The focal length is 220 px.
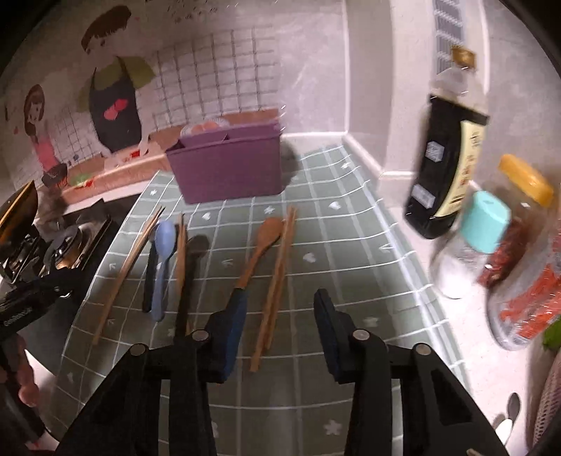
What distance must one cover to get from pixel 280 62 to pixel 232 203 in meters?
0.300

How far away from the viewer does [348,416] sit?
4.87 inches

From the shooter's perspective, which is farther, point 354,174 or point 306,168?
point 306,168

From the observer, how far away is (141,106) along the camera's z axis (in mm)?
347

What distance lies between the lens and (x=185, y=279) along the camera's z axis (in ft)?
0.791

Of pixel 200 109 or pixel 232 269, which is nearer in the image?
pixel 232 269

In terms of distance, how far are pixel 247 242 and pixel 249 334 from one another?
126mm

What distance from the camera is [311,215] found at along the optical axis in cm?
31.0

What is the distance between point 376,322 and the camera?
181 millimetres

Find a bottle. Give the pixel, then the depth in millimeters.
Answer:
(445, 168), 188 millimeters

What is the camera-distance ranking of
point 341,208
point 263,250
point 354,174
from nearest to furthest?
point 263,250 < point 341,208 < point 354,174

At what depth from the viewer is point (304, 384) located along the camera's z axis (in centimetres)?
15.0

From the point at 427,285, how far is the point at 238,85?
0.467m

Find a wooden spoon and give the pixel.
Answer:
(261,247)

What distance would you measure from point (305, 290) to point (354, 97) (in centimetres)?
37.0

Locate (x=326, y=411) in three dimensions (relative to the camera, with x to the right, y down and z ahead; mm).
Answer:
(38, 140, 130)

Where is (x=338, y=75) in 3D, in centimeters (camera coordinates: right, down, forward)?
(12.0, -33.4, 33.6)

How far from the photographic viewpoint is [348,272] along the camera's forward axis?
0.233 meters

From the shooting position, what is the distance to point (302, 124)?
418 millimetres
